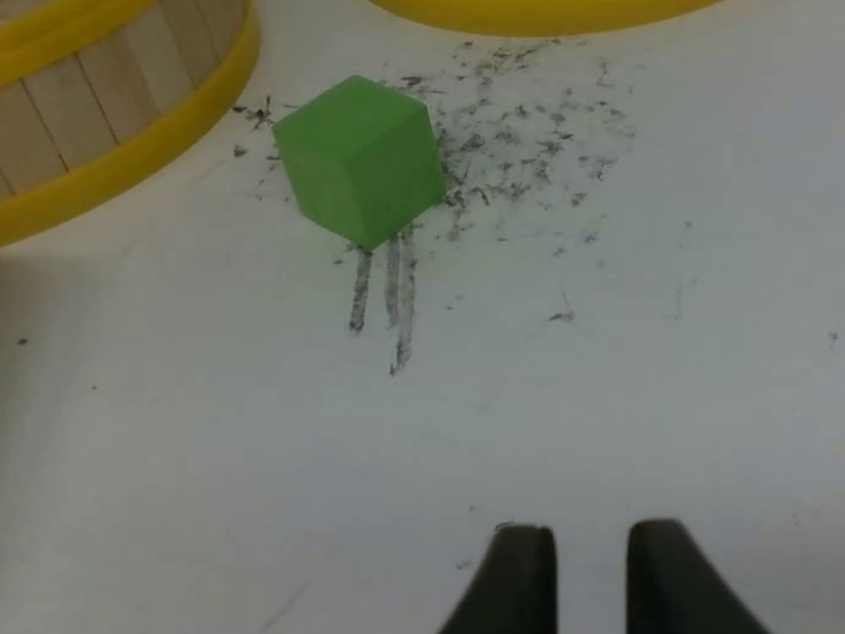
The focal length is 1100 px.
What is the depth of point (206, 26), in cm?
38.6
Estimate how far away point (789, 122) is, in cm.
35.6
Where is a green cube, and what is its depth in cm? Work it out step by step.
Location: (352, 139)
Edges: (323, 94), (404, 226)
Size in pixels = √((404 - 323)² + (226 - 94)²) = 155 px
Physical size ≈ 4.6 cm
Distance from the camera = focal length × physical size / size in pixels = 1100 × 4.6 / 155 = 32.6 cm
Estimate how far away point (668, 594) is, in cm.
9.7
